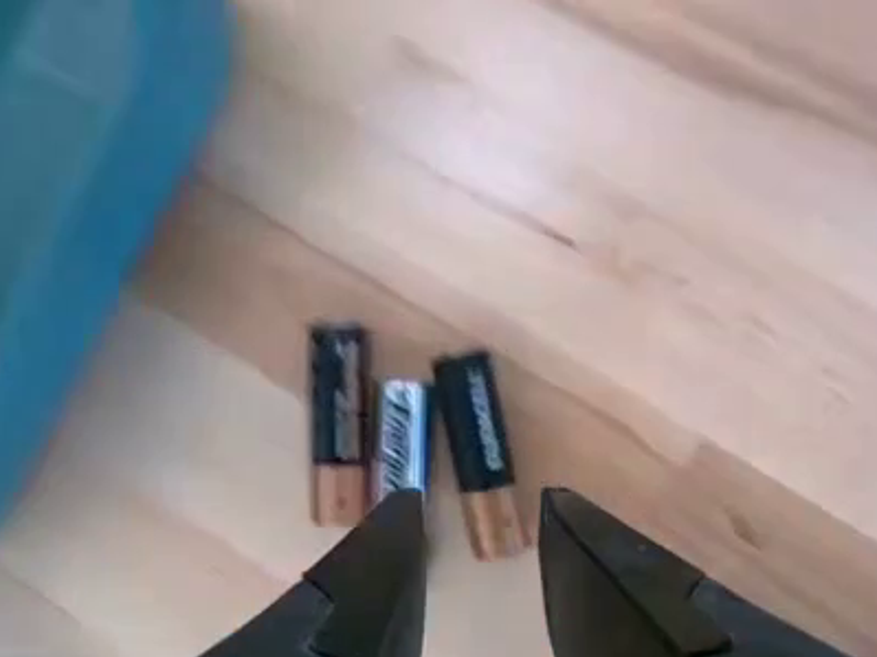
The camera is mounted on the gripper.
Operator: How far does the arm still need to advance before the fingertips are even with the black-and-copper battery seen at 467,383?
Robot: That'd be 62 mm.
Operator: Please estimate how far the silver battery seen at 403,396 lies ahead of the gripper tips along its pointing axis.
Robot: Roughly 62 mm.
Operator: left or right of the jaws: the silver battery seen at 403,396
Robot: Left, I think.
